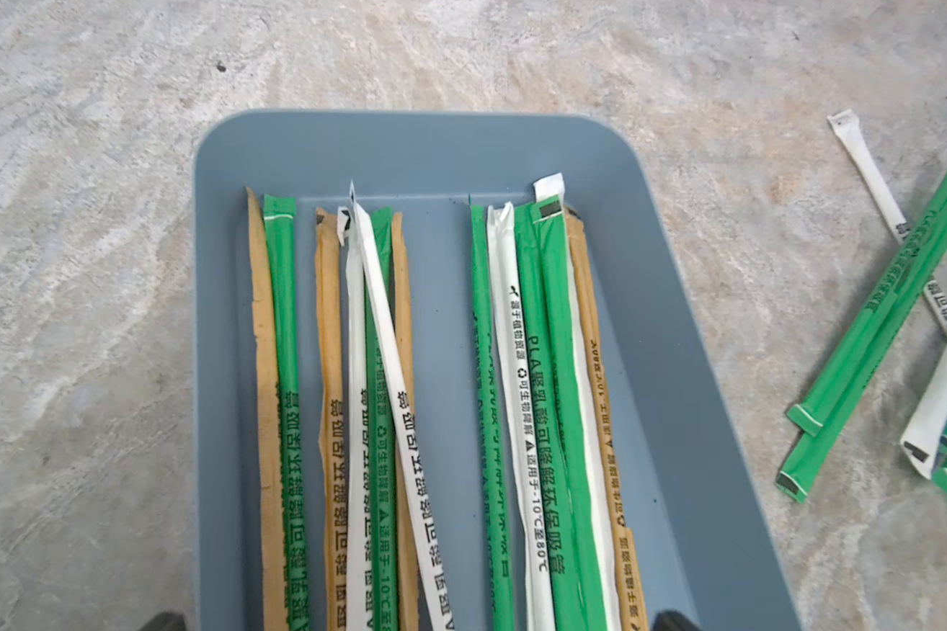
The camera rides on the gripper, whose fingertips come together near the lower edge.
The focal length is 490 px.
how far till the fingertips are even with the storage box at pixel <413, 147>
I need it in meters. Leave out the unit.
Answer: 0.162
